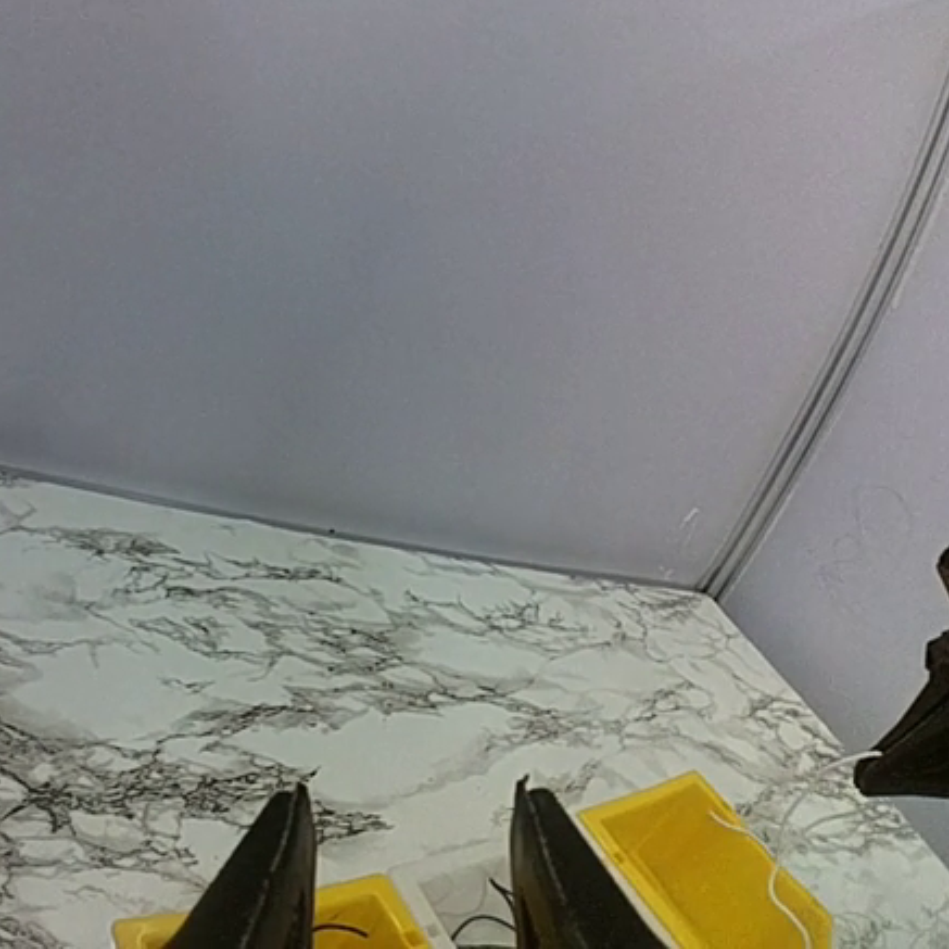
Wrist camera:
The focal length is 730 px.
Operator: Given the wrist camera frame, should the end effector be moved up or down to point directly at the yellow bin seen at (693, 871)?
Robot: down
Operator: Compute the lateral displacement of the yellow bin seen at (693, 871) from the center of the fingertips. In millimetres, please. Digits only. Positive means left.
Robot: -183
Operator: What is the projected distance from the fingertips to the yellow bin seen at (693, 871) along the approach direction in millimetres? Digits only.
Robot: 179
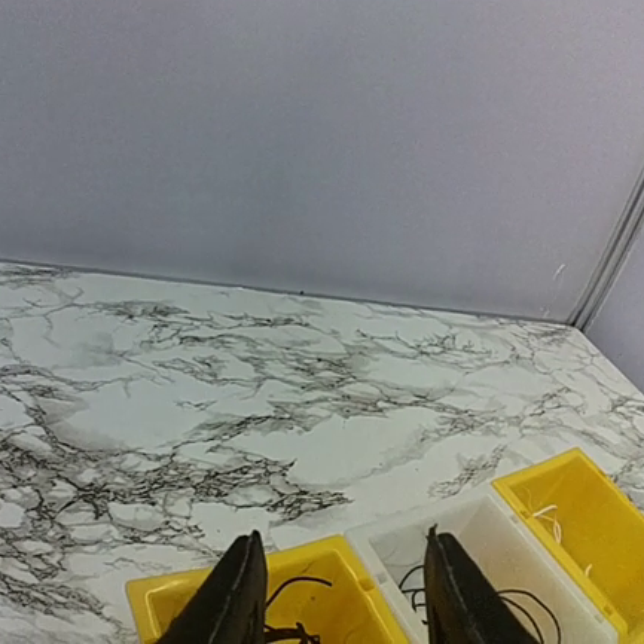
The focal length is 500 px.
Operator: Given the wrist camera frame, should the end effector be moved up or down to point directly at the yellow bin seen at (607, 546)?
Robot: down
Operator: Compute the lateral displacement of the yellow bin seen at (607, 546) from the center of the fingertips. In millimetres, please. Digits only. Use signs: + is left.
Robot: -219
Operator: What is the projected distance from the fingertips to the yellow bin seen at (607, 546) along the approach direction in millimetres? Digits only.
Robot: 162
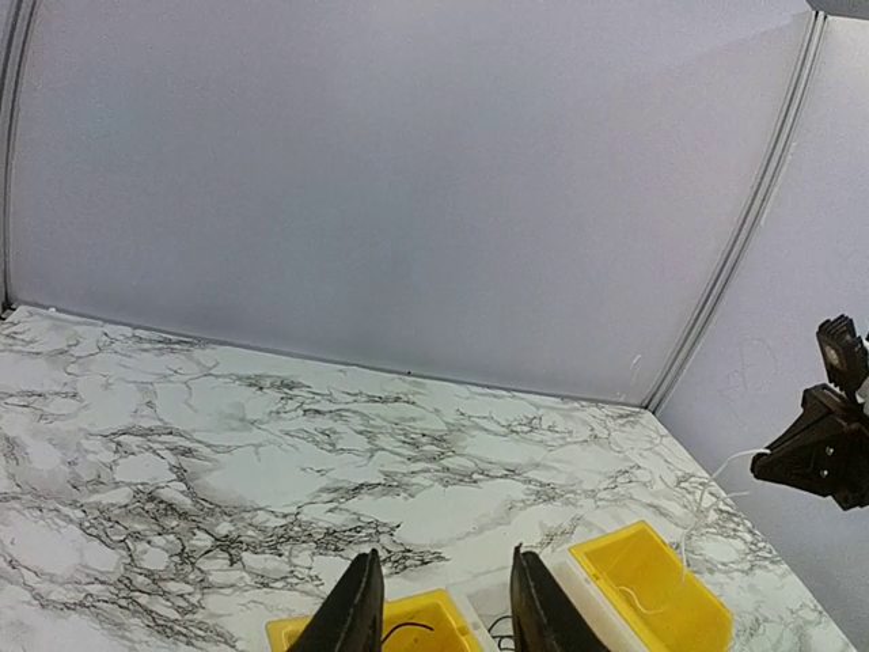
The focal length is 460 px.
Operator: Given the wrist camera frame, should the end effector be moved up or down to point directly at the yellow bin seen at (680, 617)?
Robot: down
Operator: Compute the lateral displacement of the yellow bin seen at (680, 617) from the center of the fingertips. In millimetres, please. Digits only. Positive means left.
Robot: -224
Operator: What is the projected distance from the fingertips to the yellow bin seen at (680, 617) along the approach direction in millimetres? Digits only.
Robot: 134
